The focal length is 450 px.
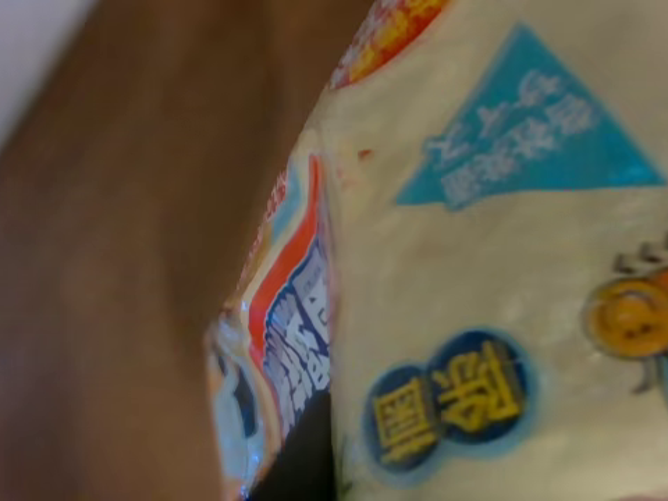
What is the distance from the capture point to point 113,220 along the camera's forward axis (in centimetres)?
33.7

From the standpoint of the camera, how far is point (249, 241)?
12.08 inches

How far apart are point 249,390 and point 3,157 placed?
34.5cm

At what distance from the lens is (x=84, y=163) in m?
0.343

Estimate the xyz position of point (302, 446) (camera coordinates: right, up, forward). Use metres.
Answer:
(-0.005, -0.030, 0.068)

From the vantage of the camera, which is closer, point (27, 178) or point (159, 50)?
point (159, 50)

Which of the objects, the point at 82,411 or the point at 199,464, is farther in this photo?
the point at 82,411

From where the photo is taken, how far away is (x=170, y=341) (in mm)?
328

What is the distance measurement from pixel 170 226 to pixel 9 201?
15.0cm

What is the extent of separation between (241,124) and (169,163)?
61 mm

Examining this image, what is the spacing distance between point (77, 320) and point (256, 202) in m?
0.174

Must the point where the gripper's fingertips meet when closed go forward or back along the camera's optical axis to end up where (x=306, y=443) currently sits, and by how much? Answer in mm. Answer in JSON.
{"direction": "back", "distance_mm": 26}

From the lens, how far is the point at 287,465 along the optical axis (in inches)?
2.49

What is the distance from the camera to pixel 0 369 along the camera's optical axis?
0.374m

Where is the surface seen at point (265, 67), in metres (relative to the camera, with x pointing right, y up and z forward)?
(-0.045, 0.121, 0.299)

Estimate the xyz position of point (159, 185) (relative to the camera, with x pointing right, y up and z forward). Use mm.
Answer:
(-124, 46, 325)

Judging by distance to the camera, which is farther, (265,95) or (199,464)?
(199,464)

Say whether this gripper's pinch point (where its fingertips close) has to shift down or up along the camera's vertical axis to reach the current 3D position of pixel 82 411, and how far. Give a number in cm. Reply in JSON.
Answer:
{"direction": "down", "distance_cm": 9.0}

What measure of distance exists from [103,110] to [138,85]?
34 millimetres

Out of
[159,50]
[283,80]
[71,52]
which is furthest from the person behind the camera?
[71,52]

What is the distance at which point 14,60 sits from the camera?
0.342 m

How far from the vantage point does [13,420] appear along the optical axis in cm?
37.3

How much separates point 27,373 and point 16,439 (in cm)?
5.7

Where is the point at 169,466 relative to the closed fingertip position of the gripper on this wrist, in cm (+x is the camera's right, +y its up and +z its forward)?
(-12.3, -12.4, 23.8)

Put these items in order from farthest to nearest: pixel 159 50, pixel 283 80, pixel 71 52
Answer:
pixel 71 52 > pixel 159 50 > pixel 283 80

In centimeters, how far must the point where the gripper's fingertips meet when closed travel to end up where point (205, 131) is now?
26.4

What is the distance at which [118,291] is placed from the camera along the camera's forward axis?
0.338m
